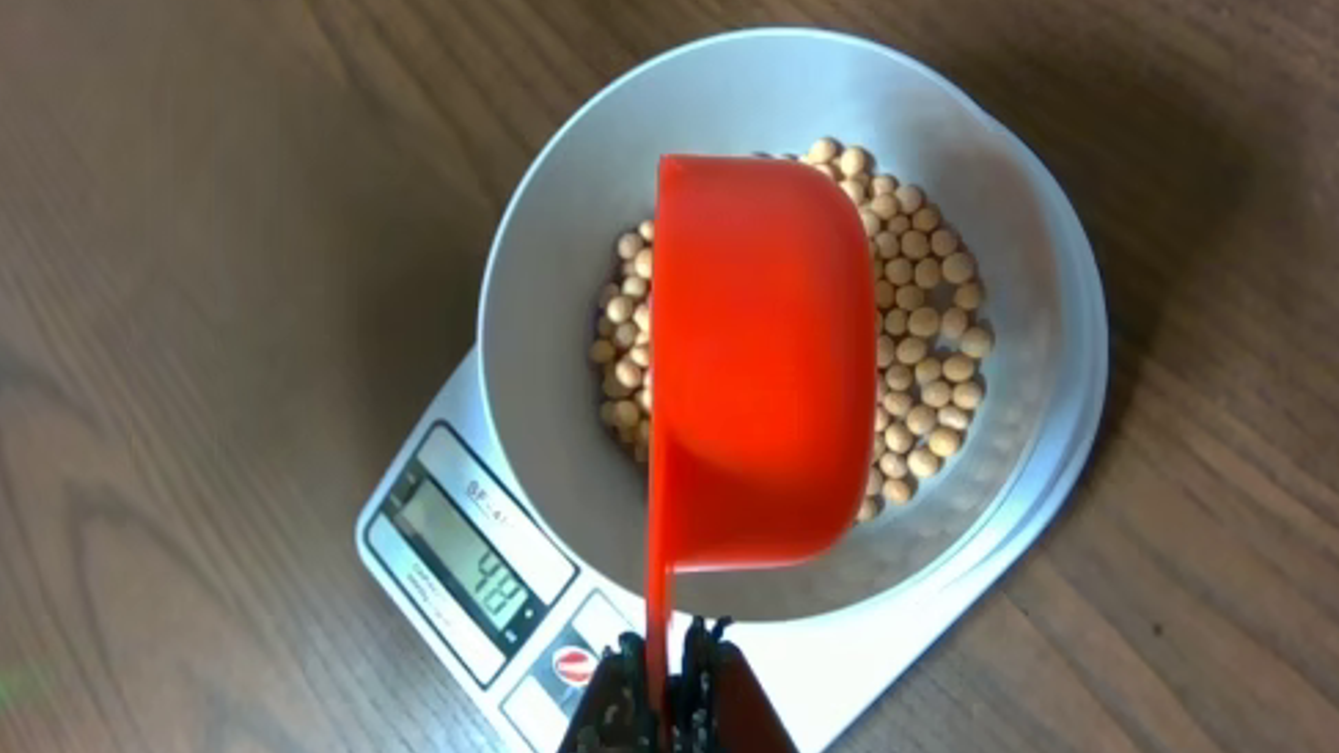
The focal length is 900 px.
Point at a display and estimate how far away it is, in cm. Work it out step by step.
Pixel: (430, 520)
Edge pixels: (409, 498), (518, 610)
Span in the image = sqrt((518 - 409)^2 + (610 - 498)^2) = 156 px
Actual span: about 5.1 cm
Distance = focal length * actual span / span in the image = 900 * 5.1 / 156 = 29.4 cm
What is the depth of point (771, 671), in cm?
23.2
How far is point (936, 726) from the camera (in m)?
0.237
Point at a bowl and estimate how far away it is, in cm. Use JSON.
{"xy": [760, 89], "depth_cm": 19.2}
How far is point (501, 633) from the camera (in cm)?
27.2
